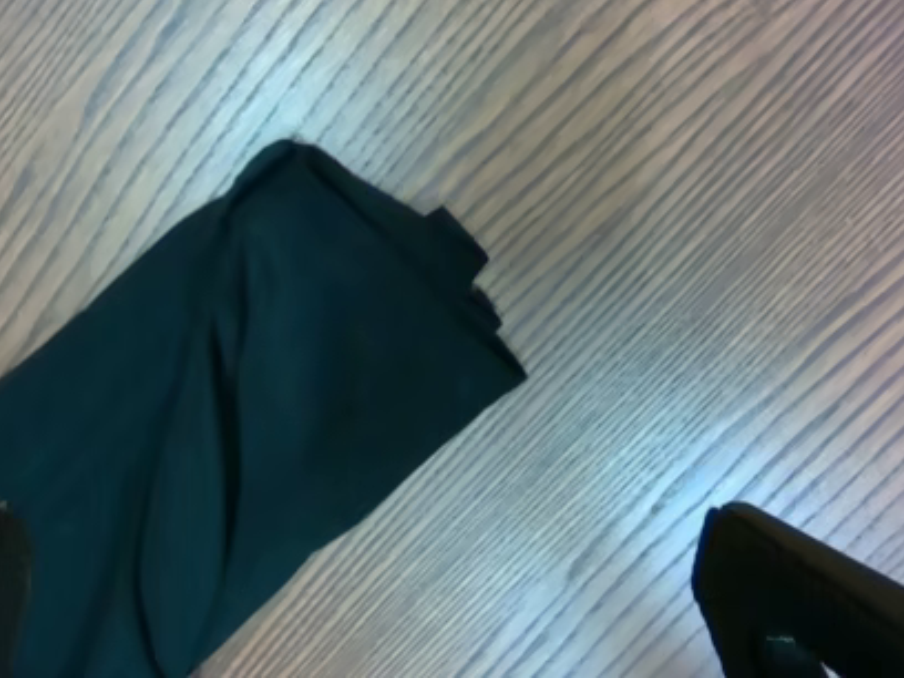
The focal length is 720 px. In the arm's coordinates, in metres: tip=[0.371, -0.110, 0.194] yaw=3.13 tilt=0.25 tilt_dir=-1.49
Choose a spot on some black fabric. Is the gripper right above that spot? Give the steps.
Black fabric: at (286, 355)
Where the gripper would land: (377, 281)
Error right in the picture ≈ -0.036 m
Error up in the picture ≈ -0.030 m
Picture right, in the arm's axes = (cos(yaw), sin(yaw)) = (cos(3.13), sin(3.13)) = (-1.000, 0.012)
Picture up, in the arm's axes = (-sin(yaw), cos(yaw)) = (-0.012, -1.000)
Move = error right · picture right + error up · picture up = -0.036 · (-1.000, 0.012) + (-0.030) · (-0.012, -1.000) = (0.036, 0.030) m
Target = tip + move = (0.371, -0.110) + (0.036, 0.030) = (0.407, -0.080) m
Distance to move = √(0.036² + 0.030²) = 0.047 m
Lined up (within 0.02 m)? 0.047 ≥ 0.02, so no
